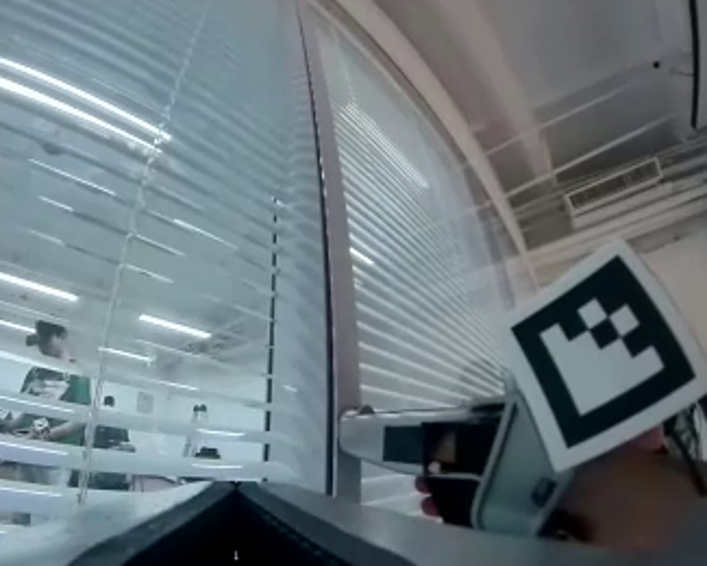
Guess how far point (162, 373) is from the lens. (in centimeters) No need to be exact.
16
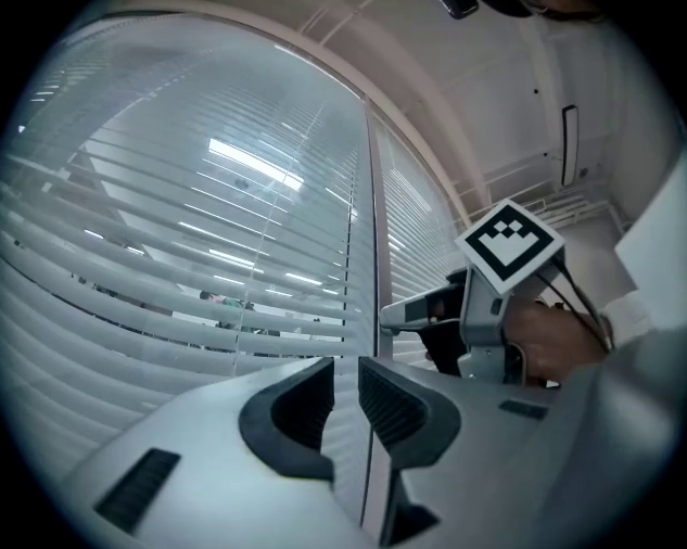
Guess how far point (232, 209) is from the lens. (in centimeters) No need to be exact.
15
